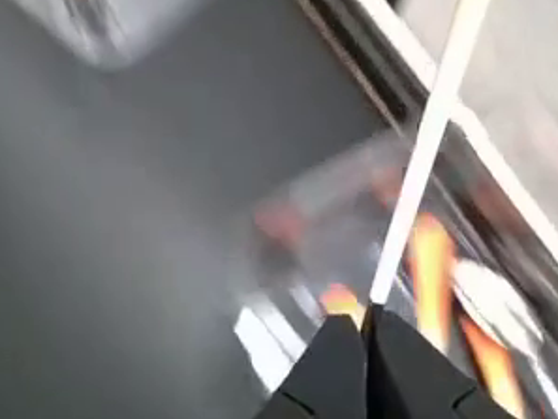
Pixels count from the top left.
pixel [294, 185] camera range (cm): 36
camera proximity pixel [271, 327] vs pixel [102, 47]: pixel [271, 327]
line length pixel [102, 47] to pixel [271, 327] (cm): 20
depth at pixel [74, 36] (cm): 38
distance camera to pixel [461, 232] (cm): 35
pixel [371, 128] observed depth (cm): 38
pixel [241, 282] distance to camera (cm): 33
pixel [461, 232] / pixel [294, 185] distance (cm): 10
